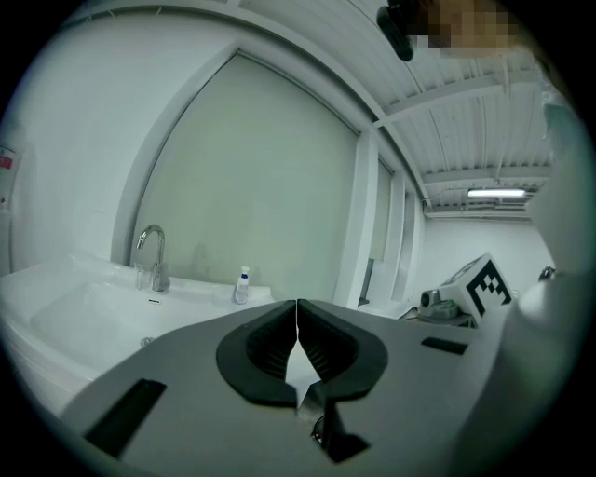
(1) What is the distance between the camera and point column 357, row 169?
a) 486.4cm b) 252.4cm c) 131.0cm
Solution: c
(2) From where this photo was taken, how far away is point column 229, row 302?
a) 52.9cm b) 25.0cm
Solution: a
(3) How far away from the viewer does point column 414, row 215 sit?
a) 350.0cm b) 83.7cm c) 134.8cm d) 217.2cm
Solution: d
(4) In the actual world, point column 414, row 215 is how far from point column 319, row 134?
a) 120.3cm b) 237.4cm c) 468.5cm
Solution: b
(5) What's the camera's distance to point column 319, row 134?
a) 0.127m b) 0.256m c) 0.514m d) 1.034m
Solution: d
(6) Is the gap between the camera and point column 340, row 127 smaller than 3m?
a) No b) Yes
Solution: b
